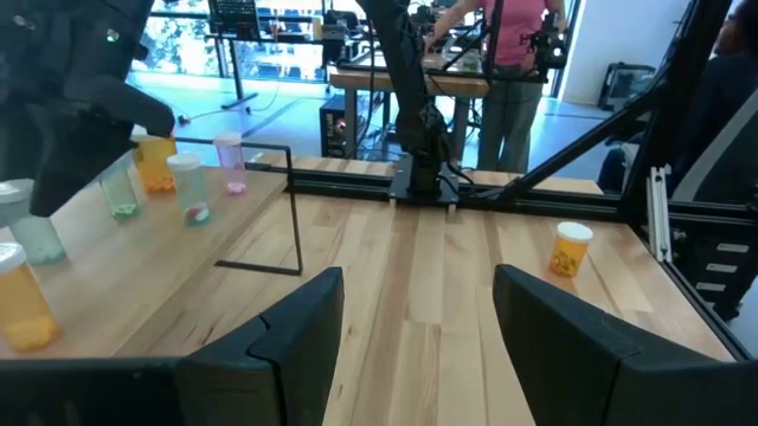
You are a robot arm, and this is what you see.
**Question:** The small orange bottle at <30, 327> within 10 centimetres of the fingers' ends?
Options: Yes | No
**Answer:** No

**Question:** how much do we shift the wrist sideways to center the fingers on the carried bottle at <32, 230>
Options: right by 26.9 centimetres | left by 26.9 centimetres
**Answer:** left by 26.9 centimetres

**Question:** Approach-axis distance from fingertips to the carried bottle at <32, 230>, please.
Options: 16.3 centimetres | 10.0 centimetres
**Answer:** 16.3 centimetres

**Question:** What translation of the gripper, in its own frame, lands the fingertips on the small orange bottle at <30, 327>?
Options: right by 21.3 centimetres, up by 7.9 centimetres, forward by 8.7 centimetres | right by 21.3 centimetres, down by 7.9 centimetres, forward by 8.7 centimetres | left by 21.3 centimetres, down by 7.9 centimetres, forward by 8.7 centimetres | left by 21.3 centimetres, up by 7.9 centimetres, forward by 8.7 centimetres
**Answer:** left by 21.3 centimetres, down by 7.9 centimetres, forward by 8.7 centimetres

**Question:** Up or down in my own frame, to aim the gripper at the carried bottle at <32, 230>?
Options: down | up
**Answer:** down

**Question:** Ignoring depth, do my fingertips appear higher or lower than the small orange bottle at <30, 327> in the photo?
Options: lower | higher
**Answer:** higher

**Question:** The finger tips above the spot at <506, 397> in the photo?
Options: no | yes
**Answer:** yes

